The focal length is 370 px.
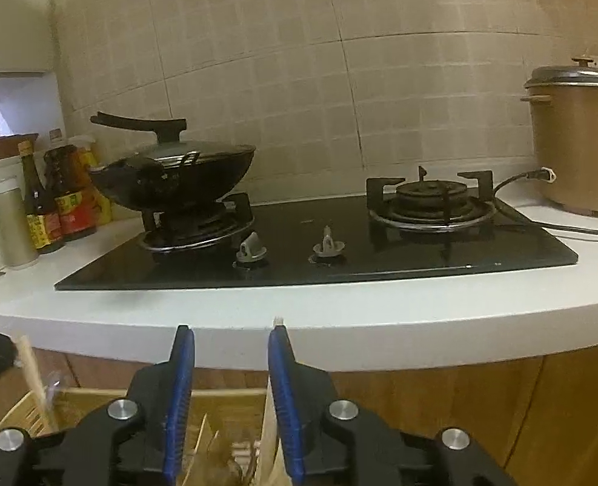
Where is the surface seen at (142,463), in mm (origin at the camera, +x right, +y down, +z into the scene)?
(-30, 45, 62)

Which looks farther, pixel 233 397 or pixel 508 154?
pixel 508 154

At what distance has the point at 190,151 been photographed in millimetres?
512

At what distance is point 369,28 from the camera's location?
749 mm

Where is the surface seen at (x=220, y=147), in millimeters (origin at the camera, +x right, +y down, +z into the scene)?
(-122, -154, 578)

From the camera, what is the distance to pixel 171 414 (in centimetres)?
7.5

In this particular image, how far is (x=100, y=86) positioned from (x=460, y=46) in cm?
94.5

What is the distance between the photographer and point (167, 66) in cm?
84.0

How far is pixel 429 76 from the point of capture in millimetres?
765

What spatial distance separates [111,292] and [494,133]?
0.86 meters

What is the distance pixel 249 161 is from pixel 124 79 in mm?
538

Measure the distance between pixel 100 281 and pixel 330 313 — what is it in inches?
13.58

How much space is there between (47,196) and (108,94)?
13.79 inches

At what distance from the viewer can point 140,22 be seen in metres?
0.80

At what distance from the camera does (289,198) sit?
2.986 feet

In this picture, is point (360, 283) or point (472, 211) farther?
point (472, 211)

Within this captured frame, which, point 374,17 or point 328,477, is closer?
point 328,477

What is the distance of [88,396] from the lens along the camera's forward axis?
0.668 feet

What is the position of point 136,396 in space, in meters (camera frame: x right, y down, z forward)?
(-0.039, 0.039, 0.081)

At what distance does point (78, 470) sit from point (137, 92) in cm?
100.8

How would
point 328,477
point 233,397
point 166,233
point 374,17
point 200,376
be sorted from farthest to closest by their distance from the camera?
point 374,17
point 166,233
point 200,376
point 233,397
point 328,477

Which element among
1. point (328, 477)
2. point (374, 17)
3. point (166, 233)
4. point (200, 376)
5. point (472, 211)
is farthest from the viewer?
point (374, 17)

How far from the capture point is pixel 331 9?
2.445ft
